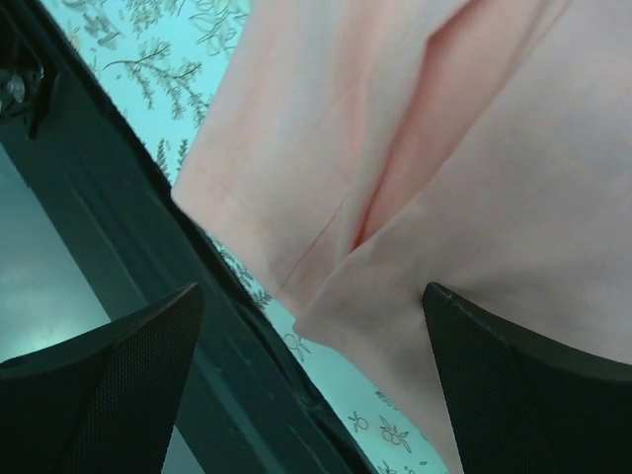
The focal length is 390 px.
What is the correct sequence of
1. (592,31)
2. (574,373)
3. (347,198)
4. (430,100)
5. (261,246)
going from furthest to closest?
(261,246) → (347,198) → (430,100) → (592,31) → (574,373)

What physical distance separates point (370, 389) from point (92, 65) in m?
0.254

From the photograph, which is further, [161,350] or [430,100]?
[430,100]

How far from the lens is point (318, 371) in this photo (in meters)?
0.193

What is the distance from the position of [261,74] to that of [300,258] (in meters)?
0.082

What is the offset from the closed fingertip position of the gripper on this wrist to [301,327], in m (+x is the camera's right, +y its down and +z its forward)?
(-0.005, 0.018, 0.018)

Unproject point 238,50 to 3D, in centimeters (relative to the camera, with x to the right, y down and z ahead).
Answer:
(-3.5, -8.5, 17.1)

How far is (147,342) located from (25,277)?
0.364m

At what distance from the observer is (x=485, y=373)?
0.308ft

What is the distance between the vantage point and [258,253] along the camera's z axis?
0.183 metres

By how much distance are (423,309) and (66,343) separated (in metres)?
0.114

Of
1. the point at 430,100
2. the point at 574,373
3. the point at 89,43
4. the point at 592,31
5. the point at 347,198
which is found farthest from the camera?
the point at 89,43

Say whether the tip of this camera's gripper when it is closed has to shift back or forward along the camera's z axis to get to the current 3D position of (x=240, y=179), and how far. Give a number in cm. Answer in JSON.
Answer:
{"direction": "forward", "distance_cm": 3.4}

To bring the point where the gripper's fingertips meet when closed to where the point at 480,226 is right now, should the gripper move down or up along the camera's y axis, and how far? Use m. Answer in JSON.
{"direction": "up", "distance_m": 0.024}

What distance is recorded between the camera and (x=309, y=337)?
16.8 centimetres

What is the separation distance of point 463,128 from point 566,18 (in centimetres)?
4.0

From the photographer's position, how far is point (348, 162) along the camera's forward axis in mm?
155

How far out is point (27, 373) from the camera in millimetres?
64

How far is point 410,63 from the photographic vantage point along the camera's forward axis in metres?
0.131

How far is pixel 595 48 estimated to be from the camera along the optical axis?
0.108m

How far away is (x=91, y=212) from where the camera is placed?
28.1 centimetres

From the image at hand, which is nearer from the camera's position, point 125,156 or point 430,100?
point 430,100

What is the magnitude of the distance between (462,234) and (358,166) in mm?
46

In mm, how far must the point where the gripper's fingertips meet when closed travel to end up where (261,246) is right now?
44

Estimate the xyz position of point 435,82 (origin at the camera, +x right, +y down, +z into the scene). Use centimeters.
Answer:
(4.1, -5.4, 13.2)

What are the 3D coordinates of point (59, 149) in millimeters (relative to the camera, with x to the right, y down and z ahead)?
(-194, -69, 290)
